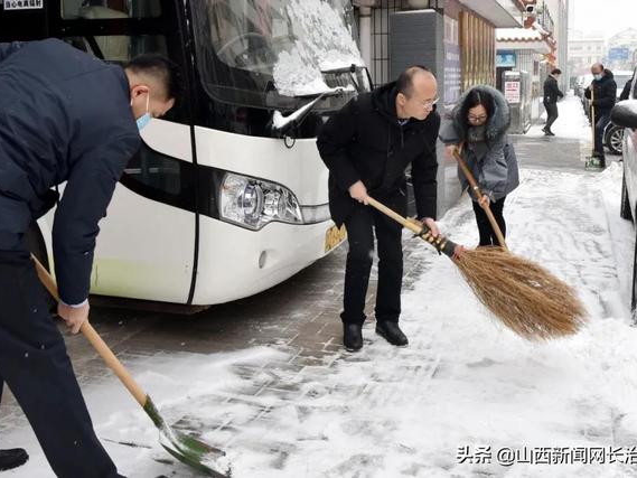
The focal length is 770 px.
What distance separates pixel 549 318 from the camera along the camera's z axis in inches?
163

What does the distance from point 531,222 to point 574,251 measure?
1.36 meters

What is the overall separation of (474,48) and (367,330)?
7.87 metres

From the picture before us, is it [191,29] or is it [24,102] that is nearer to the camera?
[24,102]

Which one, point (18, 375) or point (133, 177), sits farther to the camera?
point (133, 177)

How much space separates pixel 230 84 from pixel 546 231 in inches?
184

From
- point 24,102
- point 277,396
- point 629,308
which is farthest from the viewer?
point 629,308

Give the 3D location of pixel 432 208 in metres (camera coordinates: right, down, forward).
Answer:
(0.70, -0.19, 4.71)

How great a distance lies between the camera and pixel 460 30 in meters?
10.3

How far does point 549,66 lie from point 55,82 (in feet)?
156

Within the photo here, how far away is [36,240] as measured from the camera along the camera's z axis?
15.1ft

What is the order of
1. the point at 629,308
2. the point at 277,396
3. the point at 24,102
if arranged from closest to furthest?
the point at 24,102 → the point at 277,396 → the point at 629,308

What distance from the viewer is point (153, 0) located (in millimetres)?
4182

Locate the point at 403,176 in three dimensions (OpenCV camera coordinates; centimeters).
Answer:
(52, -39, 472)

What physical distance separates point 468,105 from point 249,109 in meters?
1.95

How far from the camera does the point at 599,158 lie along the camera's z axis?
13080 mm

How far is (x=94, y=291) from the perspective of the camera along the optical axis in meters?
4.67

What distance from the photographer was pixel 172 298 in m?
4.45

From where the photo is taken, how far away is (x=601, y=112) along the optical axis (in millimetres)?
13886

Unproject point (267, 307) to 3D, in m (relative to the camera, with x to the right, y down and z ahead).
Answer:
(-0.36, 0.48, 5.44)

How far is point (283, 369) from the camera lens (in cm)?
432

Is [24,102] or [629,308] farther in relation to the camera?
[629,308]

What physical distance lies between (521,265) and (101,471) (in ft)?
8.51
